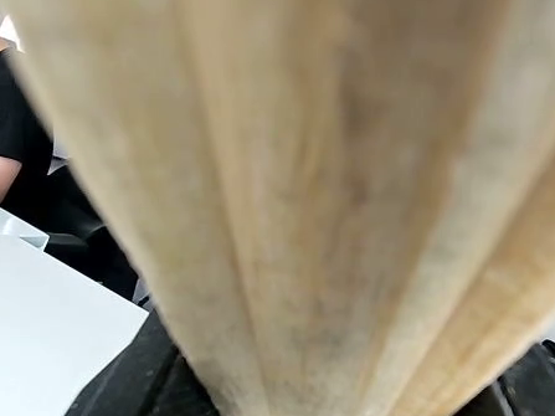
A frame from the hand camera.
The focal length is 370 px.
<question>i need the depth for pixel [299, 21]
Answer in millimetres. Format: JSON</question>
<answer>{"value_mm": 33}</answer>
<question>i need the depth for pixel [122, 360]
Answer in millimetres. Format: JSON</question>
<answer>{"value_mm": 62}</answer>
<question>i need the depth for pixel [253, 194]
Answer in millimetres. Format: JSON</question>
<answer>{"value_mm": 39}</answer>
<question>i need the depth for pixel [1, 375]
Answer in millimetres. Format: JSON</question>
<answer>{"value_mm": 412}</answer>
